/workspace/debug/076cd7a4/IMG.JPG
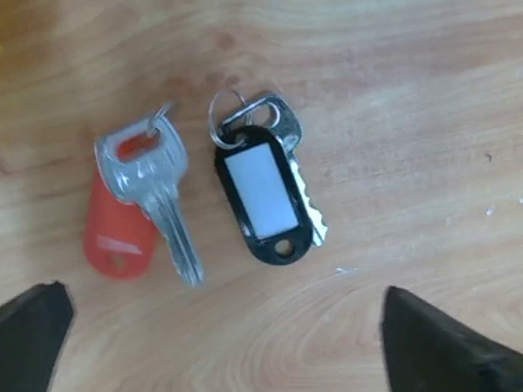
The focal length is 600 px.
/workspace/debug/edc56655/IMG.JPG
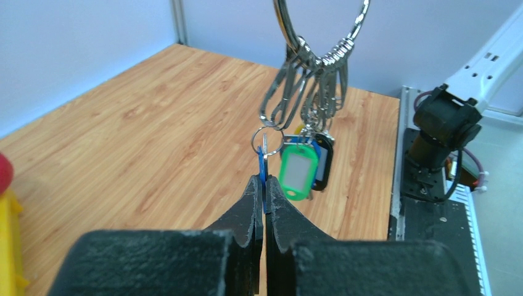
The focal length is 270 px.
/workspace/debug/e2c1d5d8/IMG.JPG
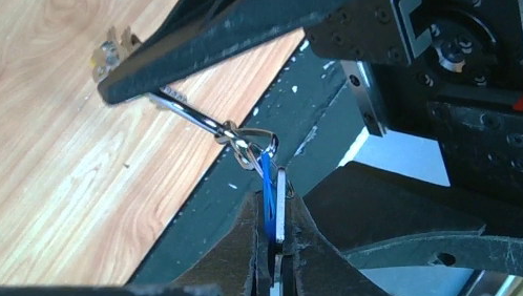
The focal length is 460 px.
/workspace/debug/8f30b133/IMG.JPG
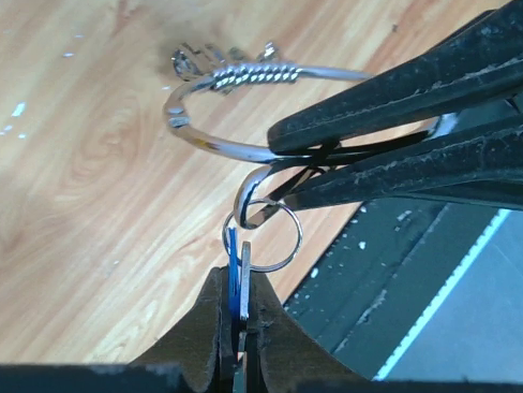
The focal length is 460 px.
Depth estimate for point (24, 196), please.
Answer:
Around 24.5 centimeters.
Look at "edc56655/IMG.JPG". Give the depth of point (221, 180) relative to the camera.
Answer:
I'd estimate 46.1 centimeters.
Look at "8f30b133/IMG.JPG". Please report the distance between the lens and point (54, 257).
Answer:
25.8 centimeters from the camera.
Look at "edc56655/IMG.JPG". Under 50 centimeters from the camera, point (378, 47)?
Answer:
no
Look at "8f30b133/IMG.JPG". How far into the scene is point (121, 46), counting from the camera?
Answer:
25.2 centimeters or so.
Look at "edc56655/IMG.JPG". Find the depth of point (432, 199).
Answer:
Around 44.3 centimeters.
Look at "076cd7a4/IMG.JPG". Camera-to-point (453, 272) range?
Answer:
Maybe 21.4 centimeters.
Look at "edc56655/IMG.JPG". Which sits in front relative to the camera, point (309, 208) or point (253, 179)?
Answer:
It's point (253, 179).
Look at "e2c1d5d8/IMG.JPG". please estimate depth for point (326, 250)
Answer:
9.4 centimeters, roughly.
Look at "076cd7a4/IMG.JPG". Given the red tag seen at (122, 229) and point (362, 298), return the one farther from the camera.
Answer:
Probably point (362, 298).
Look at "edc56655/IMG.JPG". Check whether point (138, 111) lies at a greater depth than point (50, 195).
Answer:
yes
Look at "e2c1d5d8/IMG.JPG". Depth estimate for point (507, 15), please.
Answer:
Depth: 12.3 centimeters.
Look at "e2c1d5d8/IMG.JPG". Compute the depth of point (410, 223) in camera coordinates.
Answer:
I'd say 16.3 centimeters.
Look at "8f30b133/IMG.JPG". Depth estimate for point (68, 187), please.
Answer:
25.4 centimeters from the camera.
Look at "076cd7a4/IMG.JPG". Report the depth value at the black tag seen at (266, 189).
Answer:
I'd say 19.1 centimeters.
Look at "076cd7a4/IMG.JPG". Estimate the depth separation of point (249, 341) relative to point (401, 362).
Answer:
My estimate is 7.6 centimeters.
